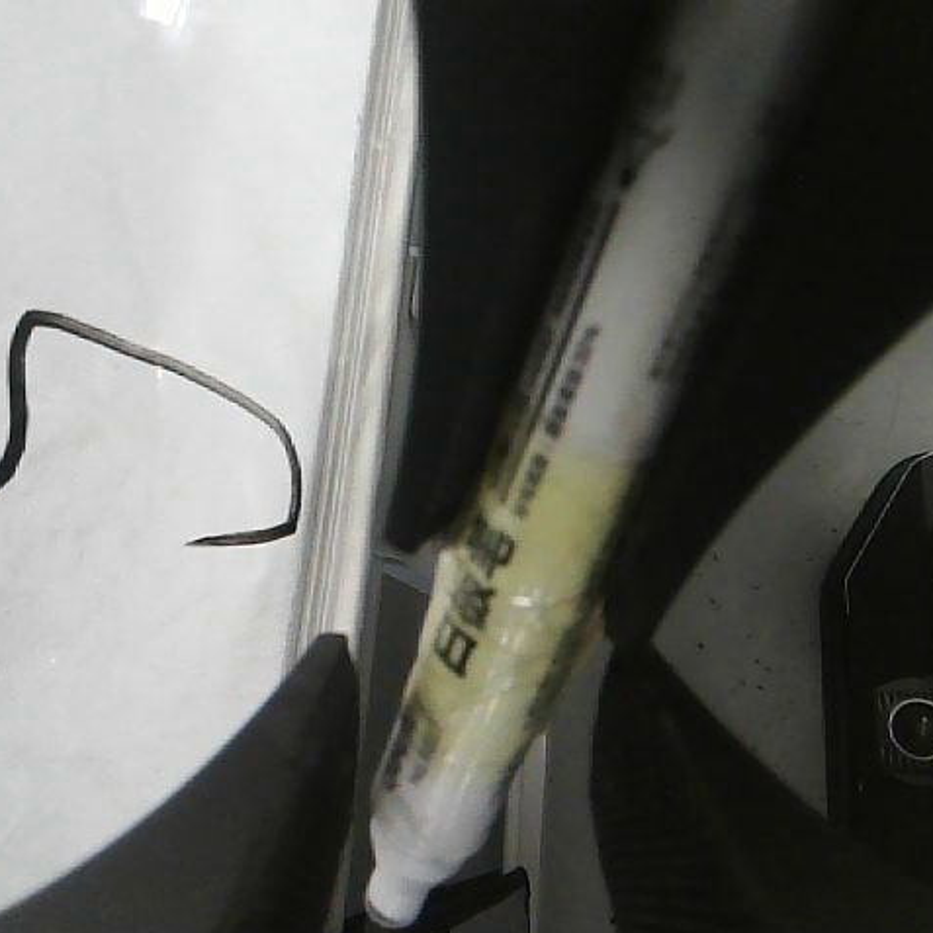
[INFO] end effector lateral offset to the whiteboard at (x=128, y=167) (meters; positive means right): -0.093
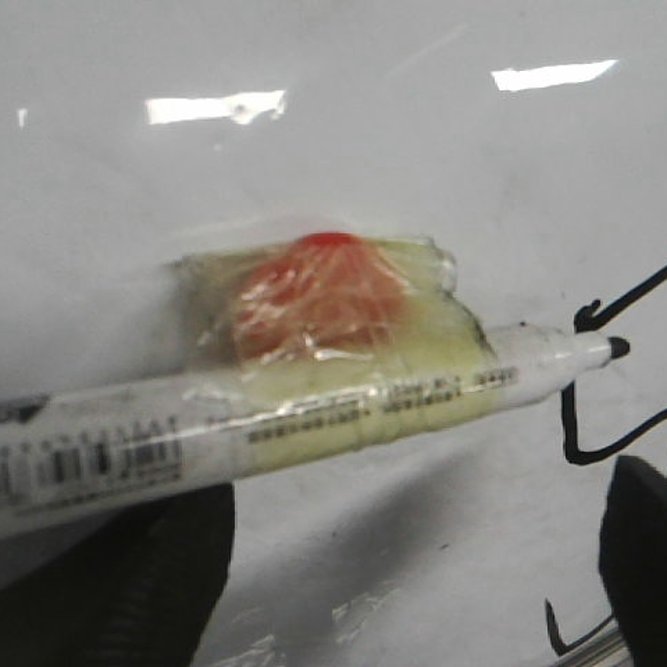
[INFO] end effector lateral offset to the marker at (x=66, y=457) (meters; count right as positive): -0.042
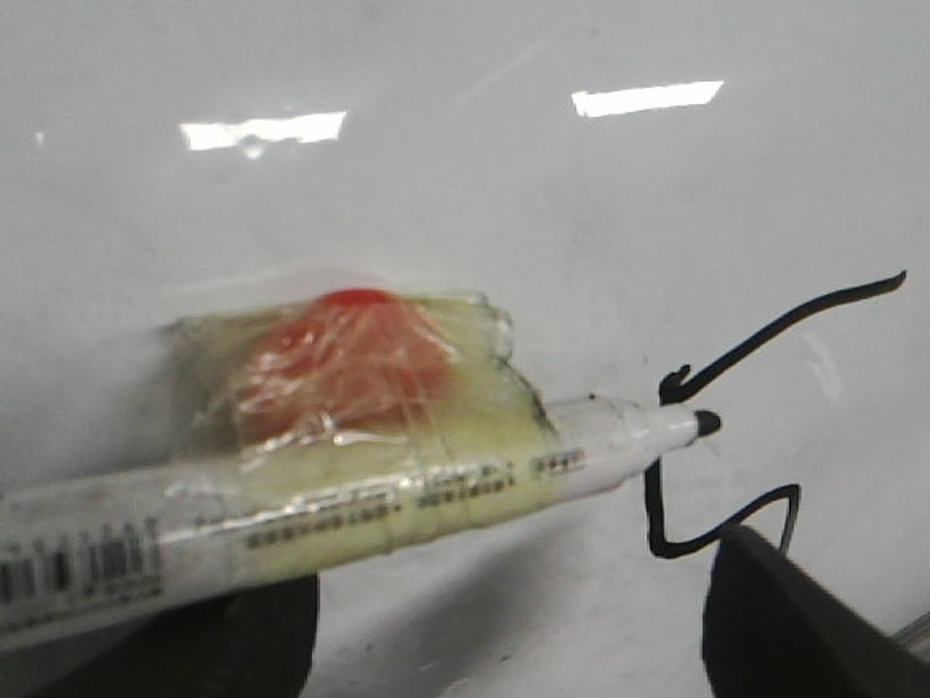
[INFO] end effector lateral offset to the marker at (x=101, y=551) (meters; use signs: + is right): -0.042
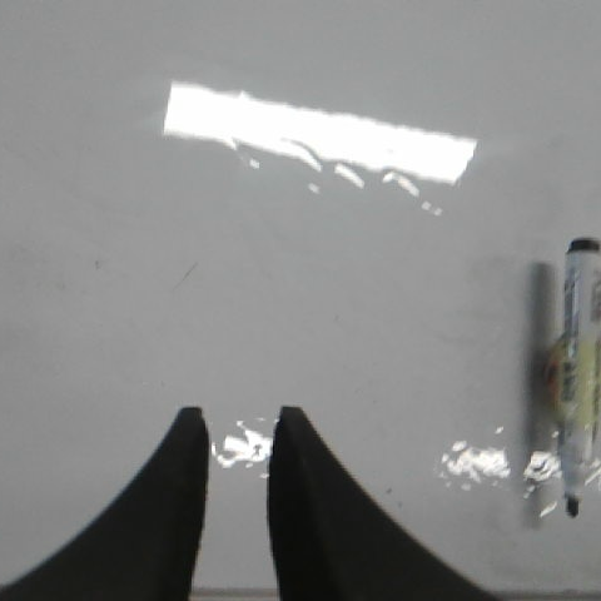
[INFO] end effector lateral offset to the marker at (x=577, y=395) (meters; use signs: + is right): +0.154
